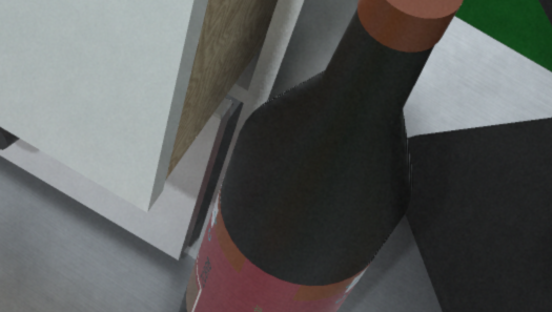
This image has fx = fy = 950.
> So how far away from us is pixel 192,92 in this picture? (in metres)
0.34 m.
> Report the depth value at the bottle at 315,183. (in metres)
0.36 m.
> Does pixel 442,180 sit beyond the 0.3 m mark from the camera?
Yep.
> So how far away from us is pixel 184,204 in this picture? (in metres)
0.49 m.
